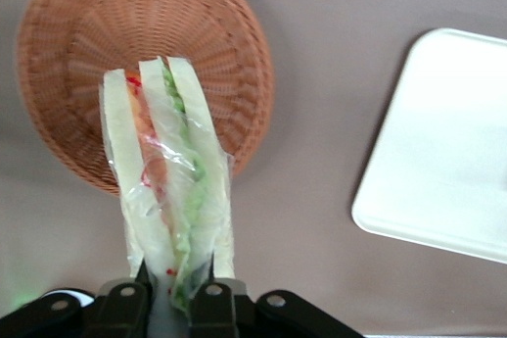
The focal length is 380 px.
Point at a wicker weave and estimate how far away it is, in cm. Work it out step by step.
Pixel: (125, 3)
Opposite edges: (20, 83), (265, 42)
Size in the image = √((265 - 20)² + (83 - 42)²) = 248 px
Real size ≈ 28.6 cm
Distance from the camera = focal length · real size / size in the image = 380 · 28.6 / 248 = 43.8 cm
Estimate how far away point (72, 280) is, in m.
0.621
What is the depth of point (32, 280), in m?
0.634
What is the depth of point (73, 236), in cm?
58.7
